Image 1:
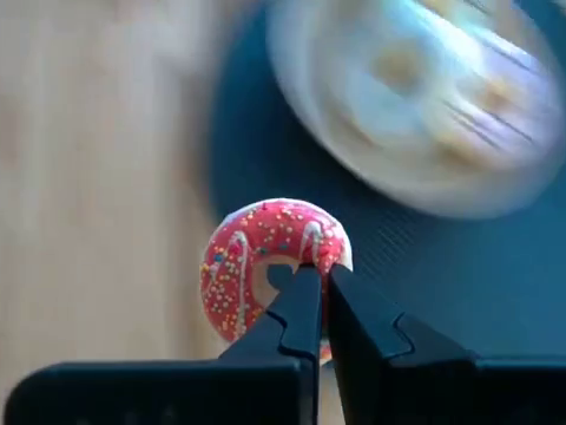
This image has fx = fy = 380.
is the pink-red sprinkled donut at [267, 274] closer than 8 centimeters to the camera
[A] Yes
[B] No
B
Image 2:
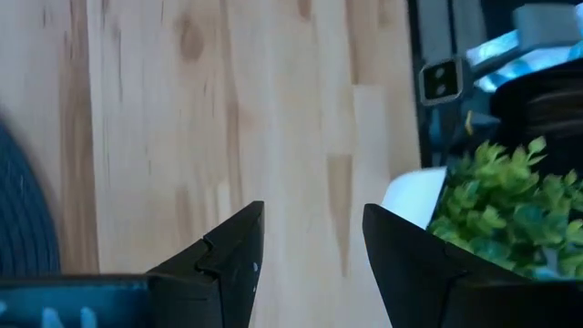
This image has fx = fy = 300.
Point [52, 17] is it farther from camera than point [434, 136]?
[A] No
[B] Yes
A
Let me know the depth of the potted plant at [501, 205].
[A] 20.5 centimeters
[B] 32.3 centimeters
A
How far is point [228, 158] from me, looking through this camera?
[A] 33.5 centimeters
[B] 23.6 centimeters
B
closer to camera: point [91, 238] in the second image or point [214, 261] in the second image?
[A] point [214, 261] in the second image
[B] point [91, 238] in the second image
A
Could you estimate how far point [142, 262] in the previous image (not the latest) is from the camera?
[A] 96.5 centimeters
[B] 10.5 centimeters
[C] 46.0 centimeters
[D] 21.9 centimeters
D
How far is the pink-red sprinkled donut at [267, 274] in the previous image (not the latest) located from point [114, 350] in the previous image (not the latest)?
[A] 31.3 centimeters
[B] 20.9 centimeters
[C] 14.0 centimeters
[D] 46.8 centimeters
C
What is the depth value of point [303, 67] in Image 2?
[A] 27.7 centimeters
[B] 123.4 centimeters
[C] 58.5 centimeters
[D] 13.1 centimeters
A
